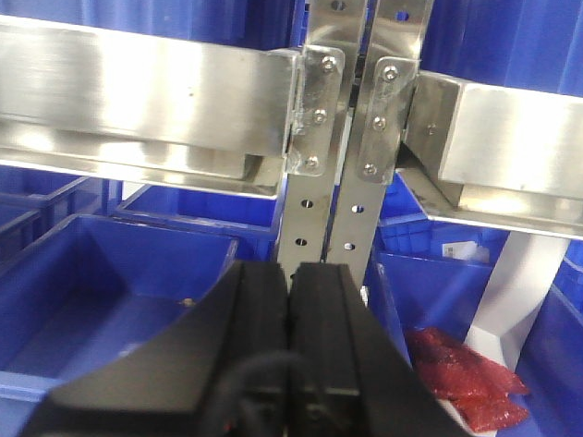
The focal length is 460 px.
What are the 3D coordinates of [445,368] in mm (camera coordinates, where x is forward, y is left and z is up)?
(898, -293, -284)

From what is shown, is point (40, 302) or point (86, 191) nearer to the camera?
point (40, 302)

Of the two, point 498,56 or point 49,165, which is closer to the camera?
point 49,165

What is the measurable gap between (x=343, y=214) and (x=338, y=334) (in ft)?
1.410

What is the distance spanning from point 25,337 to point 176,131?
68.5cm

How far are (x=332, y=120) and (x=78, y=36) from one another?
9.17 inches

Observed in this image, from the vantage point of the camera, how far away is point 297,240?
0.522 metres

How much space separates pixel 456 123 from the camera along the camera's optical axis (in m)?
0.301

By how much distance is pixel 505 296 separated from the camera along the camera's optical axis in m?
0.988

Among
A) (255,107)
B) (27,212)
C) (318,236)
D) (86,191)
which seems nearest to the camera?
(255,107)

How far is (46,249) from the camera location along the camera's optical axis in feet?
2.754

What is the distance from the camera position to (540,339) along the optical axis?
0.950 m

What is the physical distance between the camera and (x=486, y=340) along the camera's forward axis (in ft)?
3.277

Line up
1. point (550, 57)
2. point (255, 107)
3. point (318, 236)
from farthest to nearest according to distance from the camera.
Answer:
1. point (318, 236)
2. point (550, 57)
3. point (255, 107)

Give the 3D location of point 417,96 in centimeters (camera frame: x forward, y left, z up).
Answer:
(42.3, -11.6, 11.3)

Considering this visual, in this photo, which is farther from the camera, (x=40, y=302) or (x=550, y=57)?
(x=40, y=302)

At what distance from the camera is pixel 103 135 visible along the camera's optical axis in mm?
299

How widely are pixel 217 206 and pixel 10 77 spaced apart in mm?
1040

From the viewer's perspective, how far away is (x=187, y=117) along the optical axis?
0.292 m

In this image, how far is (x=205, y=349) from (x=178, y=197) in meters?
1.276

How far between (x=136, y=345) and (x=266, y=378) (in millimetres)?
837

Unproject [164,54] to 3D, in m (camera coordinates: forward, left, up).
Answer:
(0.275, 0.078, 0.101)

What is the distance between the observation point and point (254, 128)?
29.8 centimetres
